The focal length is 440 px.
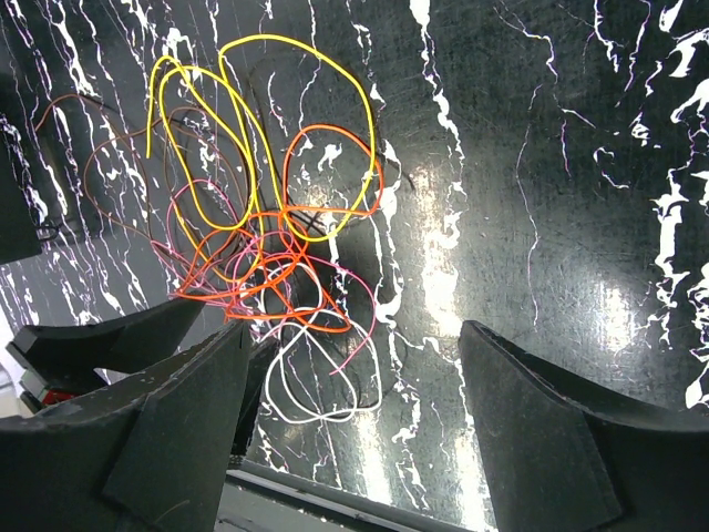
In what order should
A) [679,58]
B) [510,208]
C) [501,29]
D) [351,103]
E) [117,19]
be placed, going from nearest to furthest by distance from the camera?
1. [679,58]
2. [501,29]
3. [510,208]
4. [351,103]
5. [117,19]

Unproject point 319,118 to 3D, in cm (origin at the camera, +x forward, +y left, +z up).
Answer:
(27.2, 2.5, 9.6)

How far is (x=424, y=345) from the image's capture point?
29.0cm

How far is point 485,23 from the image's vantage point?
0.21m

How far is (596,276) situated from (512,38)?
12.5 centimetres

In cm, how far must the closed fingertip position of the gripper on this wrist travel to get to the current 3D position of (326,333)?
18.5

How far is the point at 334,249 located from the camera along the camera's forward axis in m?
0.30

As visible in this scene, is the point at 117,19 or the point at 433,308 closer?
the point at 433,308

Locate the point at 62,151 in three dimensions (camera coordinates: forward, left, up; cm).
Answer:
(42.9, 29.7, 12.0)

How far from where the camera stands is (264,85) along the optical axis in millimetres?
285

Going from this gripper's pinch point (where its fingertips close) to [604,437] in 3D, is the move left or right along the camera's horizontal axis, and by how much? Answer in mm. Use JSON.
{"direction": "right", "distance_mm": 37}

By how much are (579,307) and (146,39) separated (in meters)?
0.35

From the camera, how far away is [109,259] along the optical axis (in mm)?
453

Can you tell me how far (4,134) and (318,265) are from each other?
42.4cm

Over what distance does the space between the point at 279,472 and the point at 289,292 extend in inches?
8.11

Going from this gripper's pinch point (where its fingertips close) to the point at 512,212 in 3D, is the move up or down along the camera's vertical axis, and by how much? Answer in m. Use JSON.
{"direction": "up", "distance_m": 0.051}

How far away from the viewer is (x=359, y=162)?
0.27 m

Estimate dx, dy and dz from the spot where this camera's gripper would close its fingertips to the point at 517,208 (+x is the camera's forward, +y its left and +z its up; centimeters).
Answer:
(8.1, -8.6, 5.2)

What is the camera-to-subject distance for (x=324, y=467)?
15.29 inches

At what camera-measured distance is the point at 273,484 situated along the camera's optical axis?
44.6 centimetres

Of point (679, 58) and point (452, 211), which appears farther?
point (452, 211)

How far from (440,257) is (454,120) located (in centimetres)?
7.9

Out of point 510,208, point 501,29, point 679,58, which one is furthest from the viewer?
point 510,208

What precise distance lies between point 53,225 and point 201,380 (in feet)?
1.64

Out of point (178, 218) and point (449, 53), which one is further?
point (178, 218)

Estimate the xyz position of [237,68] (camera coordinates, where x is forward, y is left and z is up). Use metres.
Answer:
(0.291, 0.082, 0.137)

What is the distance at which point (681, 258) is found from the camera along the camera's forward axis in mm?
201
